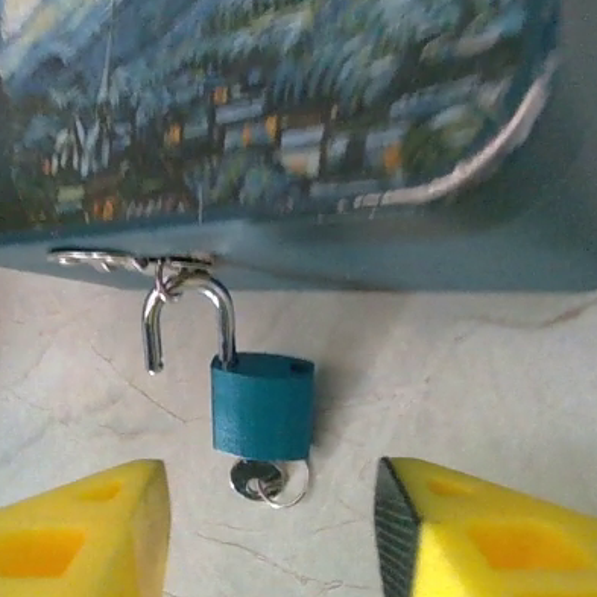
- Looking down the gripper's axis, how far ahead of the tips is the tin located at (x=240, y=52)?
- About 2.1 centimetres.
